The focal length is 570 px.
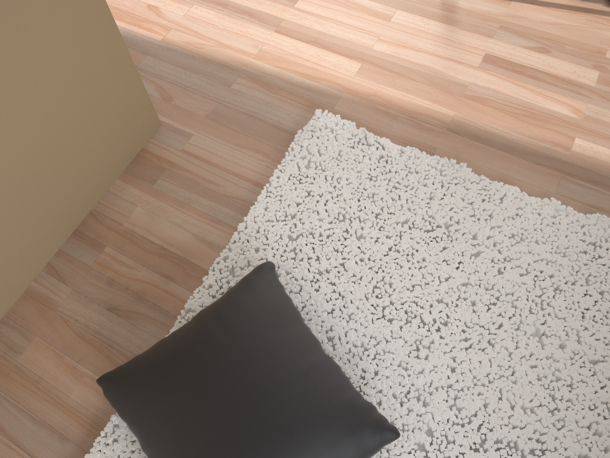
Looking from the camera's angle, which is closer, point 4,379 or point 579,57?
point 4,379

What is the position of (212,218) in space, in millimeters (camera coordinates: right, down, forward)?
(-316, -35, 1950)

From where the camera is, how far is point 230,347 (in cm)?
153

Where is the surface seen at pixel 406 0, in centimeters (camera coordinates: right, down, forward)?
(44, -98, 237)

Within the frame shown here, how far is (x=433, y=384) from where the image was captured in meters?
1.64

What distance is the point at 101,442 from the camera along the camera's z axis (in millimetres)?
1623

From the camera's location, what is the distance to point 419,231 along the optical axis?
6.04ft

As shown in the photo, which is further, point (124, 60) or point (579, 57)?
point (579, 57)

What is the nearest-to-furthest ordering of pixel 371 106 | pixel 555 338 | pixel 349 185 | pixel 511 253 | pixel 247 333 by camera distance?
1. pixel 247 333
2. pixel 555 338
3. pixel 511 253
4. pixel 349 185
5. pixel 371 106

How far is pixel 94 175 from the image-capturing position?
6.31 ft

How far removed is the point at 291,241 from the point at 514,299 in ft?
2.30

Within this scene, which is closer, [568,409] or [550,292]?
[568,409]

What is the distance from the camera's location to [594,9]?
2.28 meters

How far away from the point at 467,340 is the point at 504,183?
57 centimetres

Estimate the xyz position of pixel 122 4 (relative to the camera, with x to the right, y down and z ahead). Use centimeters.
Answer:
(-83, -101, 248)

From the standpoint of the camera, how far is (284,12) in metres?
2.38

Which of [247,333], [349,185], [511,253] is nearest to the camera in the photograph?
[247,333]

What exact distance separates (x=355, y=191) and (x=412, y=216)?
0.21 meters

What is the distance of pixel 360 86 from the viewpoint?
217 cm

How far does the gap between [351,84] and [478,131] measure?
1.68 ft

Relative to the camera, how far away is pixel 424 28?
229 centimetres

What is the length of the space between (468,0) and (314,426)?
6.00 feet

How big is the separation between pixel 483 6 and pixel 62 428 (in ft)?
7.12
